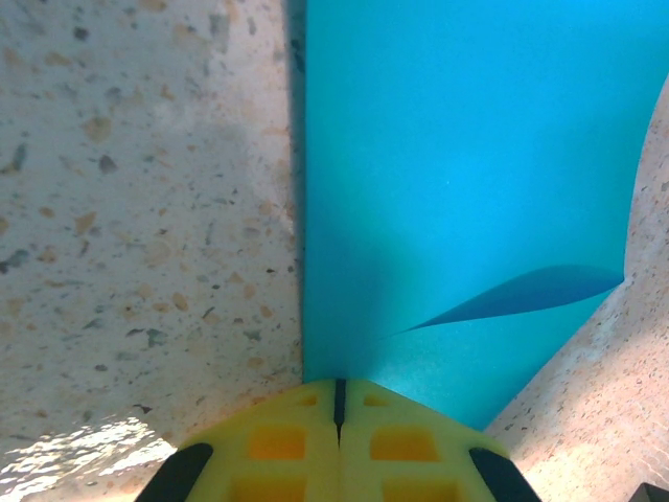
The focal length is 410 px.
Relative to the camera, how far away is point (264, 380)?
0.269ft

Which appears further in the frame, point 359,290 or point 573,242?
point 573,242

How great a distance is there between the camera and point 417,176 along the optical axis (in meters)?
0.077

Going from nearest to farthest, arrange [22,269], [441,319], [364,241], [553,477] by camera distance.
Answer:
1. [22,269]
2. [364,241]
3. [441,319]
4. [553,477]

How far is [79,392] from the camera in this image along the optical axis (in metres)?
0.065

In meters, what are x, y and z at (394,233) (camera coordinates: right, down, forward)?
(0.012, -0.003, 0.080)

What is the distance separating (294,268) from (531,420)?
0.432ft

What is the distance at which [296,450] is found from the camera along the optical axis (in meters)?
0.070

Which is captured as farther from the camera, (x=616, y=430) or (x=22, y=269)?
(x=616, y=430)

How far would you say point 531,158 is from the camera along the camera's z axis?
0.293ft

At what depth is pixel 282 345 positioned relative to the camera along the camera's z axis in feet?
0.263

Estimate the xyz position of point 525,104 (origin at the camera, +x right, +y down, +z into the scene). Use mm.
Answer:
(38, -29, 81)

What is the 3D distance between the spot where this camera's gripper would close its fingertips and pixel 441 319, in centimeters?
3.1

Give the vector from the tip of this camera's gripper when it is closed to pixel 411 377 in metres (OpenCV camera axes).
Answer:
(0.018, -0.002, 0.010)

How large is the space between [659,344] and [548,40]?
0.567 feet

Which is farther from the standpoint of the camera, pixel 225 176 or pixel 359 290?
pixel 359 290

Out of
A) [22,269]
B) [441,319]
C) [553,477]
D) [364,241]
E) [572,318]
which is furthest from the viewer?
[553,477]

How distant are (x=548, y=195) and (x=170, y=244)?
85 mm

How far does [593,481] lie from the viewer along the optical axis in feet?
0.780

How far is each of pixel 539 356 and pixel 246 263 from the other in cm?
10.9

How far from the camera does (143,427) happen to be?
0.073 m

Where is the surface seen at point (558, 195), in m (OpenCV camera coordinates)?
(0.055, -0.014, 0.099)

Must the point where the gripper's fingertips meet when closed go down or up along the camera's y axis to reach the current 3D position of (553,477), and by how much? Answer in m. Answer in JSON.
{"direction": "down", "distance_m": 0.078}

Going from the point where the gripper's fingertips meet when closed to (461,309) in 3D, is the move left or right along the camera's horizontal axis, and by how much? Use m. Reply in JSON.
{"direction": "right", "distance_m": 0.030}

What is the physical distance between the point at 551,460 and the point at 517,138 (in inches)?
6.70

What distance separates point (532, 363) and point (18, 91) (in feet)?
0.469

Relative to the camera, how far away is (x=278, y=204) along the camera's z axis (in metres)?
0.066
